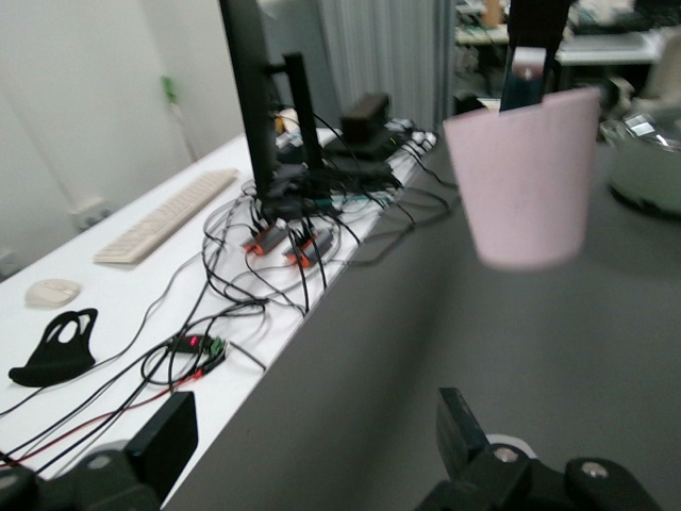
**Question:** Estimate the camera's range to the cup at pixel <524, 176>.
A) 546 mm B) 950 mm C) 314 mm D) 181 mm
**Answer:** C) 314 mm

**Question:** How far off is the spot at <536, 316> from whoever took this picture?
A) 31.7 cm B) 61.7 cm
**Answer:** B) 61.7 cm

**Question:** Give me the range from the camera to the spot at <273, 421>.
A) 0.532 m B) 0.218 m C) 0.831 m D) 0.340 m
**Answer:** A) 0.532 m

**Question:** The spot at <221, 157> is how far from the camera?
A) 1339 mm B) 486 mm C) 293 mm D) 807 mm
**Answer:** A) 1339 mm

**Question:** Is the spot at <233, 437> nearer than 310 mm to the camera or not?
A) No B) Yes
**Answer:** A) No

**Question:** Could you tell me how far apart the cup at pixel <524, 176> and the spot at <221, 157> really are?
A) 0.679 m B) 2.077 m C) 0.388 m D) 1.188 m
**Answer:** D) 1.188 m

